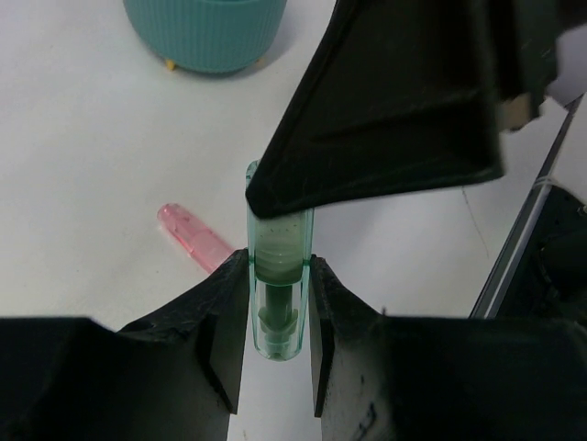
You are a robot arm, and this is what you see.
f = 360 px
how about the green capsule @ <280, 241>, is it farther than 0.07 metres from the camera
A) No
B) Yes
B)
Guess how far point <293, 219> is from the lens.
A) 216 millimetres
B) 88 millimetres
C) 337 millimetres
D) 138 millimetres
D)
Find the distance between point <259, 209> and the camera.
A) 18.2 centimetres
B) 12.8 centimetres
B)
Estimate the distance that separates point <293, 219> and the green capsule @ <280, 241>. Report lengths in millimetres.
10 millimetres.
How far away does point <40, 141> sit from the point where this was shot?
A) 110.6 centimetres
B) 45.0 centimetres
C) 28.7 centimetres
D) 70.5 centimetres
C)
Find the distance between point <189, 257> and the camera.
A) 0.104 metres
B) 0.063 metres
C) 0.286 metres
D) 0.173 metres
C)
